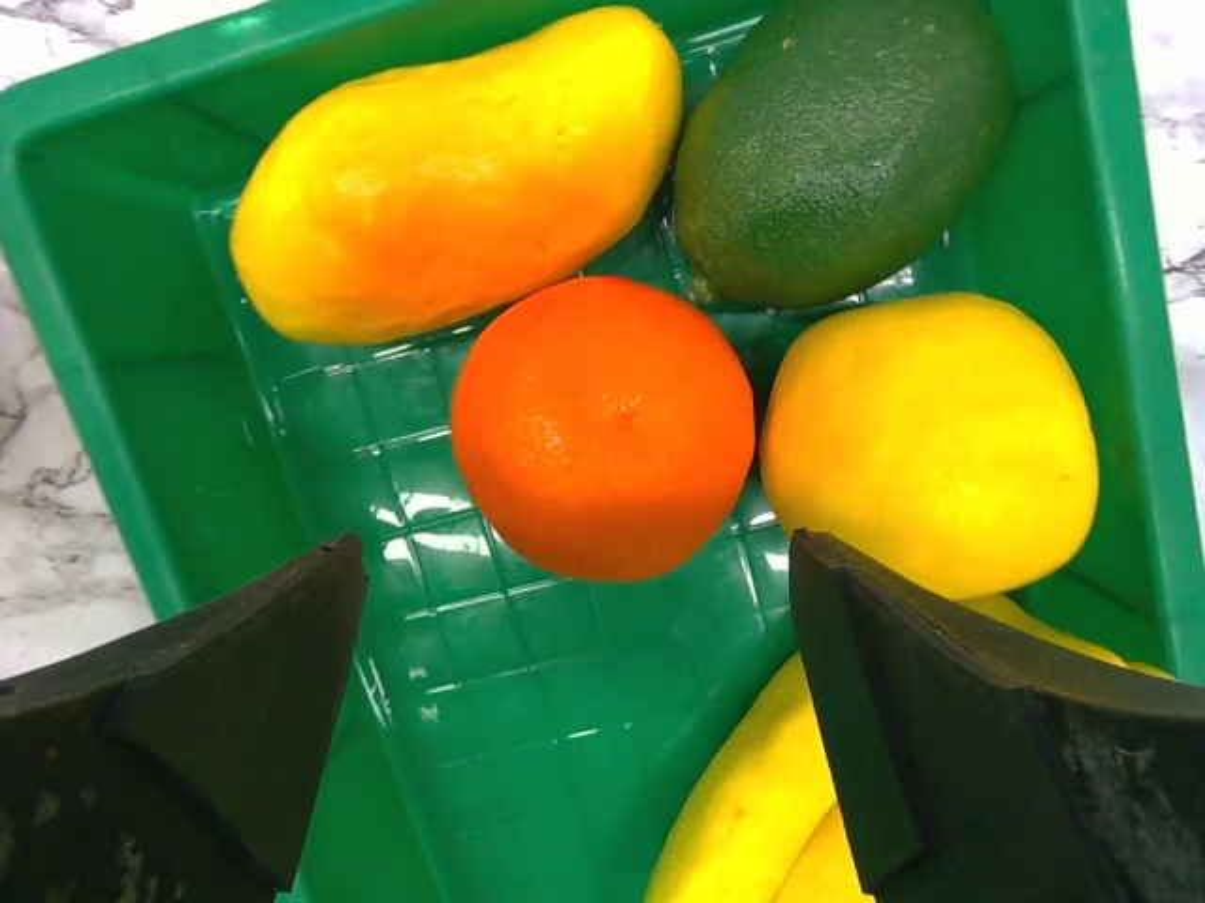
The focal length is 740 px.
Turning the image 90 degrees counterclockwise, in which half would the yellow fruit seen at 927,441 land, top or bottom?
top
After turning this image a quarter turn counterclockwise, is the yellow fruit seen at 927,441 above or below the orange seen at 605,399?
above
